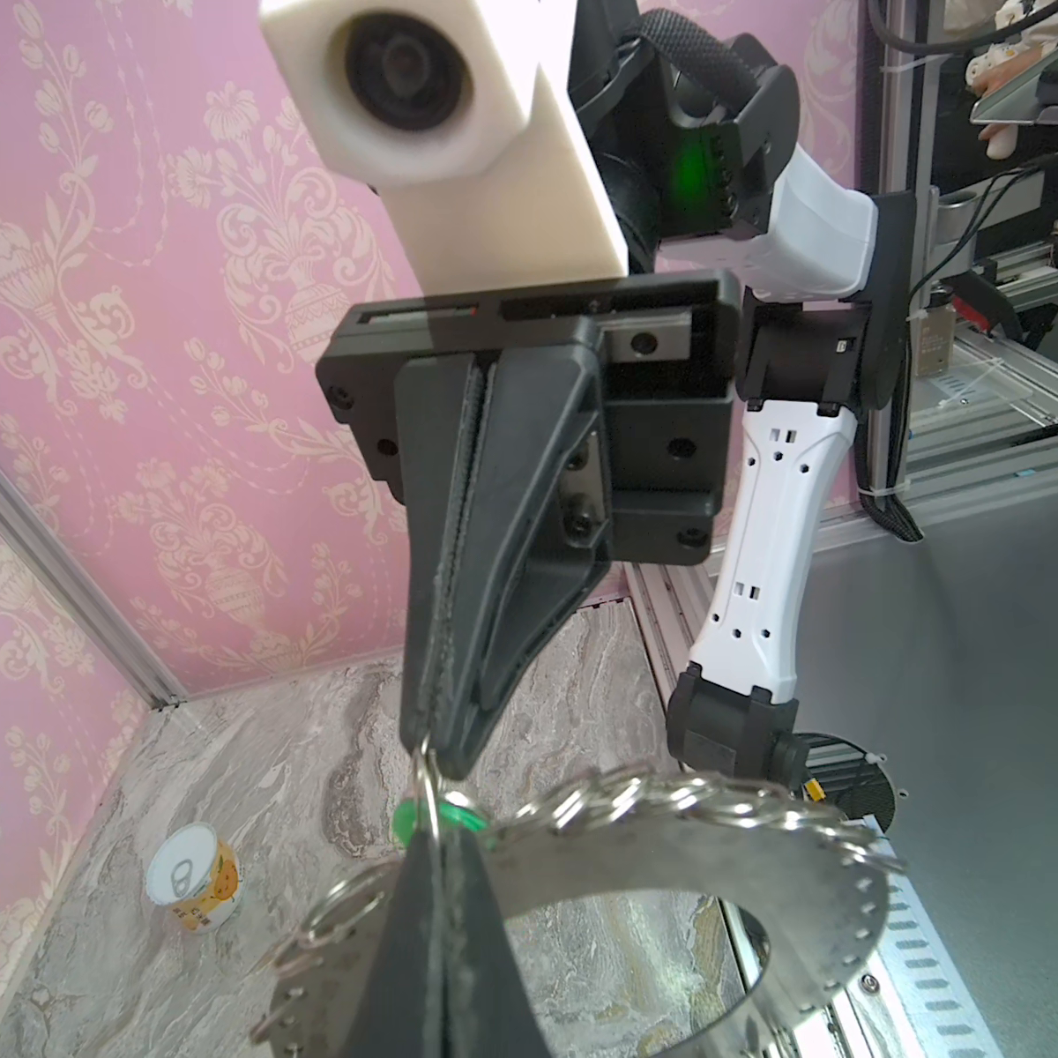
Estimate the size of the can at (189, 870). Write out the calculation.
True size ≈ 9.5 cm
Endpoints: (160, 846), (234, 908)
Apparent size = √((234 − 160)² + (908 − 846)²) = 97 px
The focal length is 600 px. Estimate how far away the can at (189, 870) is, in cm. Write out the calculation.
Distance from the camera = focal length × true size / apparent size = 600 × 9.5 / 97 = 58.8 cm
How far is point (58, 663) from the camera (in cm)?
79.0
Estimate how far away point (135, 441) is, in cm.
71.6
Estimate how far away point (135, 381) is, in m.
0.675
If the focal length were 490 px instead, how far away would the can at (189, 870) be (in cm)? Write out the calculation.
Distance from the camera = focal length × true size / apparent size = 490 × 9.5 / 97 = 48.0 cm
